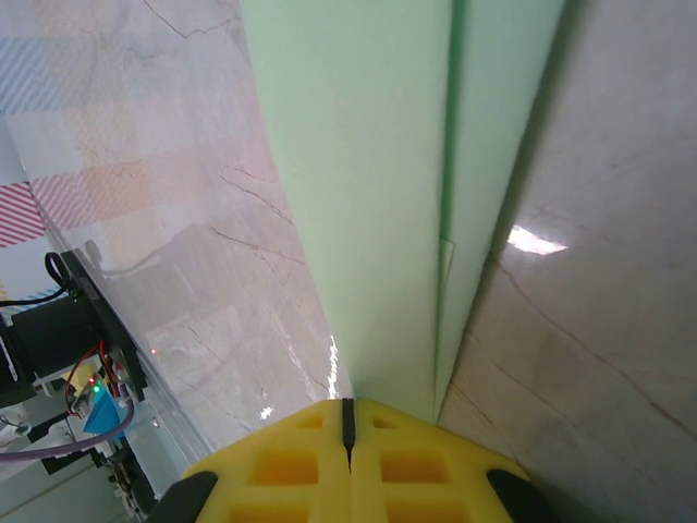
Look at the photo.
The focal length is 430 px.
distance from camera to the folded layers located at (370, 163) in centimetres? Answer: 6.6cm
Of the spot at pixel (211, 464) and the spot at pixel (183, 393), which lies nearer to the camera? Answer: The spot at pixel (211, 464)
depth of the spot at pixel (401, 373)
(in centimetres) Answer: 7.8cm
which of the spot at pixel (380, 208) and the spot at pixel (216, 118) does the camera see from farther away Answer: The spot at pixel (216, 118)
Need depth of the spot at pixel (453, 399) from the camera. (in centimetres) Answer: 7.1cm
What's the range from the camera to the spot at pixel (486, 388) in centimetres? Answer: 6.4cm
